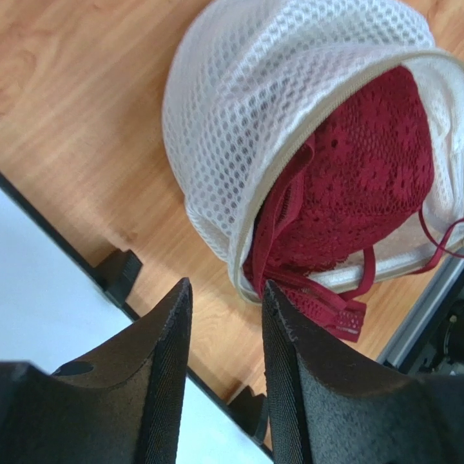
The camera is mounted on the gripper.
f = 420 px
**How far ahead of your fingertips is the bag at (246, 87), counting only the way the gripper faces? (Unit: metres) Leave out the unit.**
0.077

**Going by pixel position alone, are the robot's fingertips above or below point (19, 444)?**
Above.

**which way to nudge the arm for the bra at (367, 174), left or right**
right

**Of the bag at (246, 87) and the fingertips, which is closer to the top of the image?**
The bag at (246, 87).

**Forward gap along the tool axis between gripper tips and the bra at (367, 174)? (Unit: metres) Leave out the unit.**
0.070

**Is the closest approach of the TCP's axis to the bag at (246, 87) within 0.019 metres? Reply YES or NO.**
NO.

